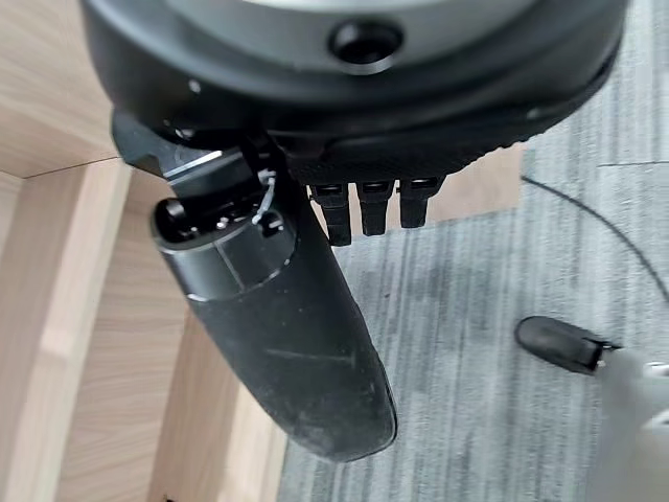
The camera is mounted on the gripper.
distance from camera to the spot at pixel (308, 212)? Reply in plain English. I'd estimate 76 millimeters.
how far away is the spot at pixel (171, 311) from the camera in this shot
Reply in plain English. 755 millimeters from the camera.
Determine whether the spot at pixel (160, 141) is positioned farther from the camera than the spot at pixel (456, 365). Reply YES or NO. NO
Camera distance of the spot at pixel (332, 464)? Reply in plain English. Approximately 678 millimeters.
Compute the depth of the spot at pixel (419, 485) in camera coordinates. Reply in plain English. About 596 millimeters.
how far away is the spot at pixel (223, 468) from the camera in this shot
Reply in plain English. About 701 millimeters.
